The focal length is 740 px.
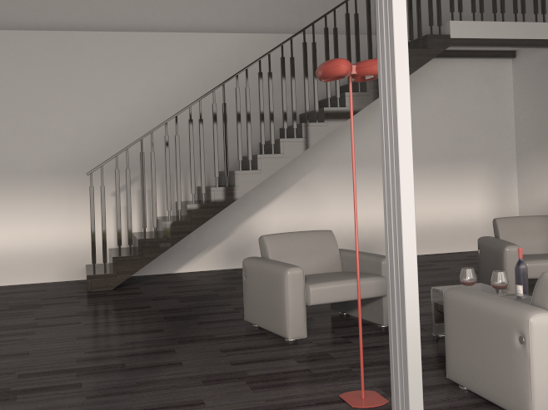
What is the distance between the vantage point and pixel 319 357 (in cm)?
489

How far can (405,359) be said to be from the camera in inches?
107

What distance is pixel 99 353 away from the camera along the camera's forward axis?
17.2 ft

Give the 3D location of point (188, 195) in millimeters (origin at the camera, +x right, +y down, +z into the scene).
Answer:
(-1065, -118, 9243)

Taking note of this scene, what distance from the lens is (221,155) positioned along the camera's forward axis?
933 centimetres

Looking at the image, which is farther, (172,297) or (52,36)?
(52,36)

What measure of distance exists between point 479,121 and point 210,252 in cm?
418

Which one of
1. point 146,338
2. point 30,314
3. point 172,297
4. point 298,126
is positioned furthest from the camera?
point 298,126

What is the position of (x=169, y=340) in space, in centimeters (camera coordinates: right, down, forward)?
(-77, 100, 555)

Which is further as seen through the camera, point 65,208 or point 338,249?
point 65,208

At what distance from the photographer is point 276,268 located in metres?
5.38

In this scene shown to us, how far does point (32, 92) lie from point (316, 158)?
362cm

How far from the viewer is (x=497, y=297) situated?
3752mm

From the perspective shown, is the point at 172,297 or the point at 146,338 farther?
the point at 172,297

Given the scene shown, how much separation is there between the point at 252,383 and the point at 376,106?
6.17m

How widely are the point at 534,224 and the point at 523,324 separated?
11.7 feet

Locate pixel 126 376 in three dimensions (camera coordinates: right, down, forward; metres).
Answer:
(-0.91, 1.05, 4.62)

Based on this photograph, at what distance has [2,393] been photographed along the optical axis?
4360 mm

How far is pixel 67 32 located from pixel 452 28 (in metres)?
4.72

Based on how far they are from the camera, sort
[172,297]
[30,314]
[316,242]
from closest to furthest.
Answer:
[316,242]
[30,314]
[172,297]

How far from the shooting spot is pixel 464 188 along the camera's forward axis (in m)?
10.2

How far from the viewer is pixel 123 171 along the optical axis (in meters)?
9.03

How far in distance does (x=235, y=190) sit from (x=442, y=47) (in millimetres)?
3144
